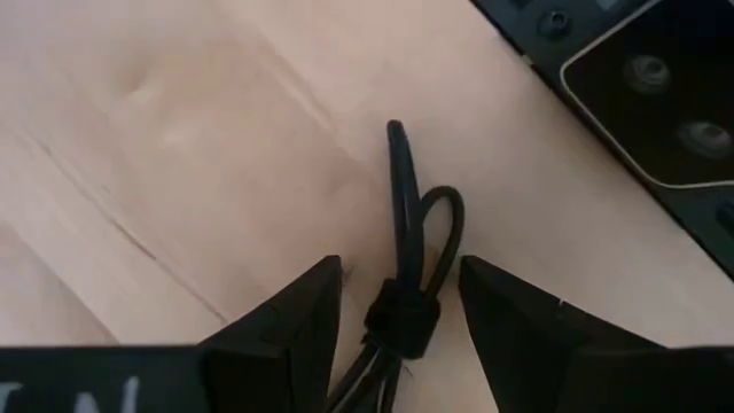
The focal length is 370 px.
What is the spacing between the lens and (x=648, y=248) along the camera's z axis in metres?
0.105

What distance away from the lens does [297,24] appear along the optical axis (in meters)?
0.107

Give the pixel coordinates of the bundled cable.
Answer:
(404,258)

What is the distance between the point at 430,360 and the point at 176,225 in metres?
0.086

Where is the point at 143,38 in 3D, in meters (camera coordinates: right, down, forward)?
(-0.067, -0.051, 0.109)

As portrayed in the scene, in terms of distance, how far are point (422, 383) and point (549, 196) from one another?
66 mm

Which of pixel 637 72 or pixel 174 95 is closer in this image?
pixel 637 72

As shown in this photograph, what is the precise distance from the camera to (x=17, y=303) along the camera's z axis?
114 millimetres

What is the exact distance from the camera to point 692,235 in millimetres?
104

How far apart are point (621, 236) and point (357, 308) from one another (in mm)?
78

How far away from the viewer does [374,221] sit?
108 millimetres

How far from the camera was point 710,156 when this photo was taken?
8.3 centimetres

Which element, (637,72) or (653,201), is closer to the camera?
(637,72)

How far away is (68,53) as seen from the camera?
110 millimetres

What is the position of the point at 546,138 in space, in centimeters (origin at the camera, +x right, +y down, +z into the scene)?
(5.0, -2.0, 10.5)

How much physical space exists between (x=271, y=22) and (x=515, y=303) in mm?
99

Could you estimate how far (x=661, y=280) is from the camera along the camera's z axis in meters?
0.105
